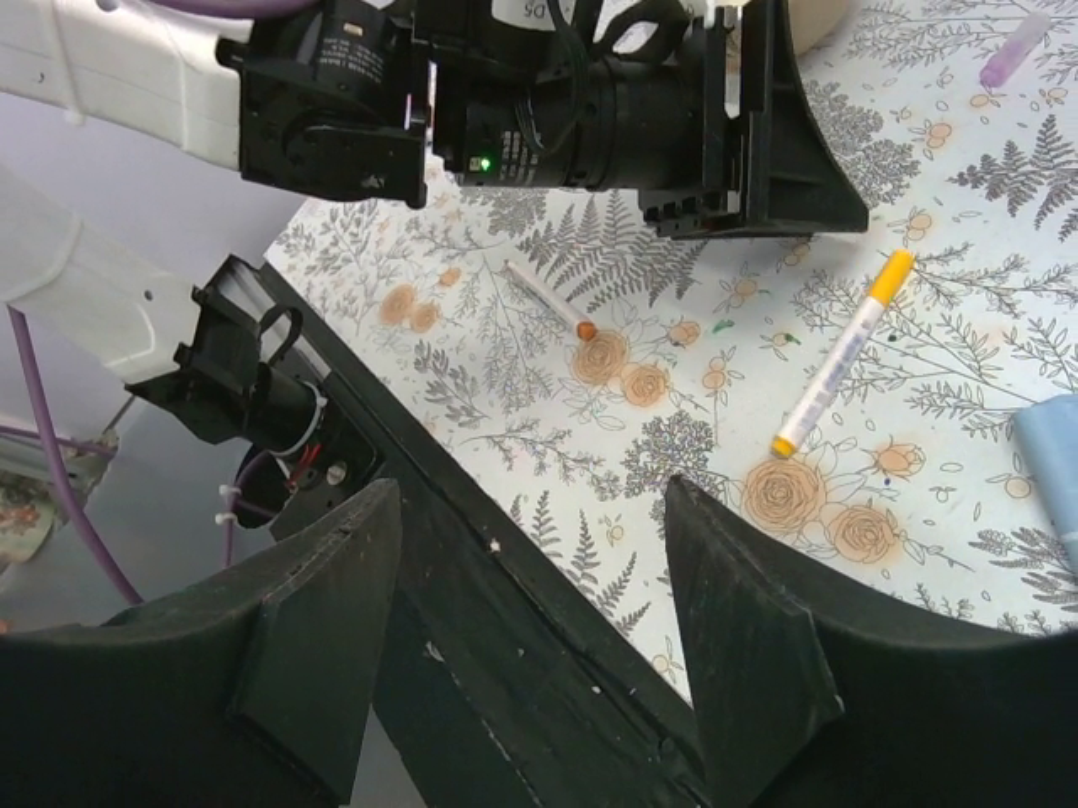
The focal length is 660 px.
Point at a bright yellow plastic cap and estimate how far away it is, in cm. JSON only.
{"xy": [896, 270], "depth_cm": 34.2}
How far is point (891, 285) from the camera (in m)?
0.341
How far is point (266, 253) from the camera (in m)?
0.724
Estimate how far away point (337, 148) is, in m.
0.265
